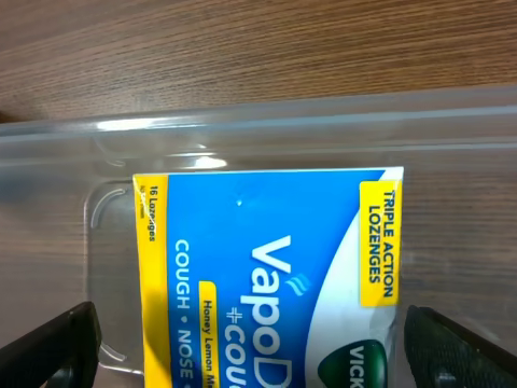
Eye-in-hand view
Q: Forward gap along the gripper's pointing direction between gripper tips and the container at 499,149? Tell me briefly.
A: 77 mm from the fingertips.
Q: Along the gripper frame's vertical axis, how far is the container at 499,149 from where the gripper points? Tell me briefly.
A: A correction of 25 mm up.
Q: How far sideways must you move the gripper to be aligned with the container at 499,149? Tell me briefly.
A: About 105 mm right, I think.
